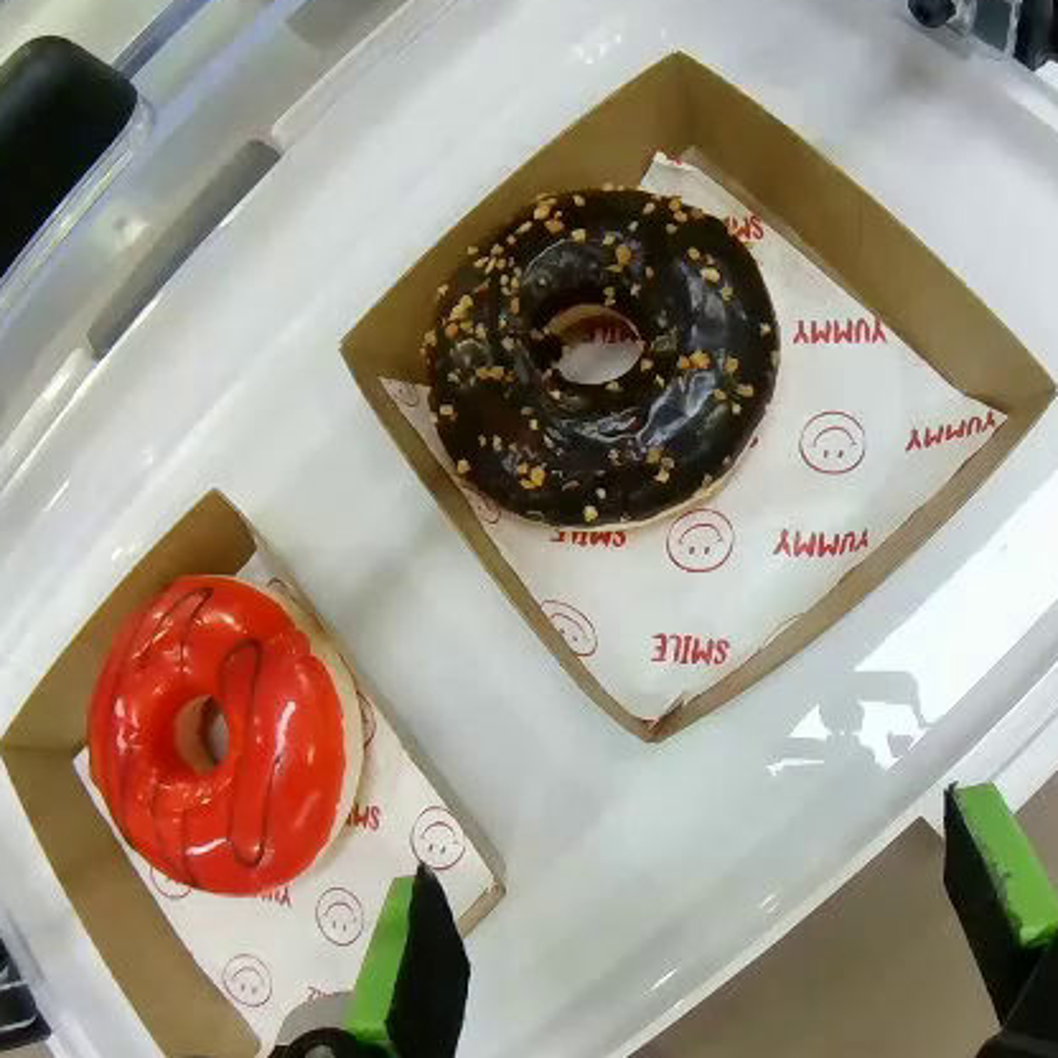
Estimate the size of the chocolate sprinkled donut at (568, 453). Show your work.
True size ≈ 8.9 cm
Opposite edges: (432, 377), (775, 334)
Size in the image = √((775 - 432)² + (377 - 334)²) = 346 px
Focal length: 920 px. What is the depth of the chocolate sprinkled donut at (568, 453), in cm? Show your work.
Depth = focal length × true size / size in the image = 920 × 8.9 / 346 = 23.7 cm
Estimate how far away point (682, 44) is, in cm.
24.8
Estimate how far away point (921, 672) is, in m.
0.220
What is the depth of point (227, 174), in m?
0.272
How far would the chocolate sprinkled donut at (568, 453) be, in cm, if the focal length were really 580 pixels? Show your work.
Depth = focal length × true size / size in the image = 580 × 8.9 / 346 = 14.9 cm
